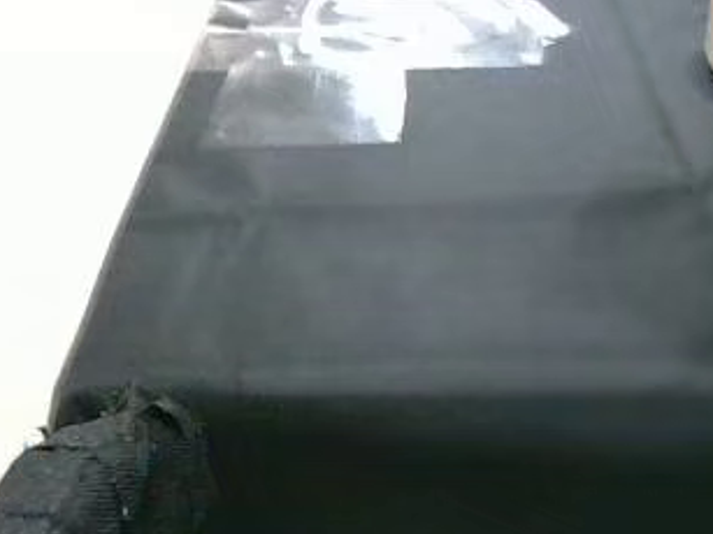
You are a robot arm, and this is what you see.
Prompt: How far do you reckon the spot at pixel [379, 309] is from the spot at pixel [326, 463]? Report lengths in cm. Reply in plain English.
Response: About 4.1 cm, straight-line.

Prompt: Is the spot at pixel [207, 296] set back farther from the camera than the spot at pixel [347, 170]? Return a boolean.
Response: false

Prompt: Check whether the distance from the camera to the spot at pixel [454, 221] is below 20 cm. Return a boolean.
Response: false

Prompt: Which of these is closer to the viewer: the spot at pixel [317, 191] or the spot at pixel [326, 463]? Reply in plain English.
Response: The closer one is the spot at pixel [326, 463].

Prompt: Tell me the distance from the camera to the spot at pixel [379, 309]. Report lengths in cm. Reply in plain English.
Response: 24.3 cm, roughly.

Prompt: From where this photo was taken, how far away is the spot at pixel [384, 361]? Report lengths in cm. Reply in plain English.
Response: Maybe 23.0 cm.

